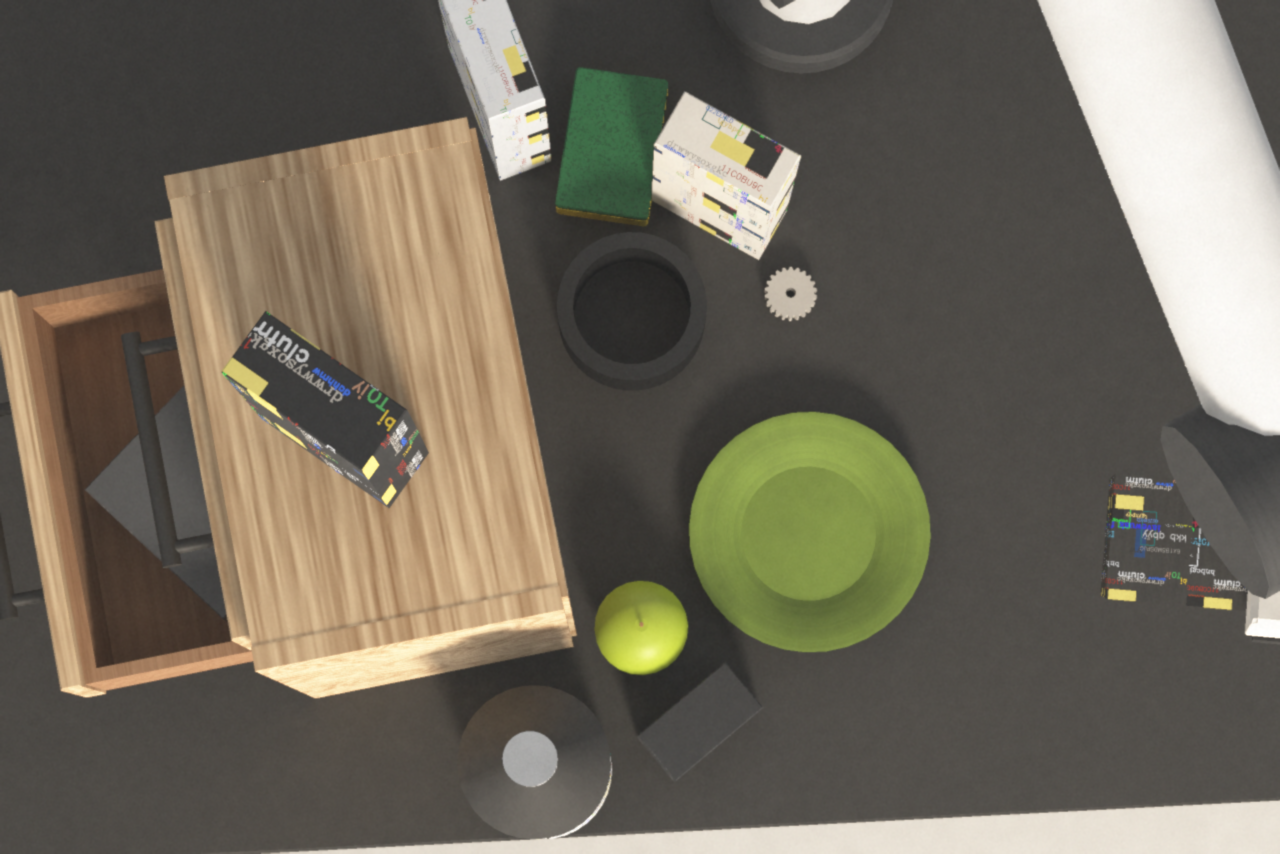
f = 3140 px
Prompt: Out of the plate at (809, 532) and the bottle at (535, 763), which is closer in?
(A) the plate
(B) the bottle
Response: B

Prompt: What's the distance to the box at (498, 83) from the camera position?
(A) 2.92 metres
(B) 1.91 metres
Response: B

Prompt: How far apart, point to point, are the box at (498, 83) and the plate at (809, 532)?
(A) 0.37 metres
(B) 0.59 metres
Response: A

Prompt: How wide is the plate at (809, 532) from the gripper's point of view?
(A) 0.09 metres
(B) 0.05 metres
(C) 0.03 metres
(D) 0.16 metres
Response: D

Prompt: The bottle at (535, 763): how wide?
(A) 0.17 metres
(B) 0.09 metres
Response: B

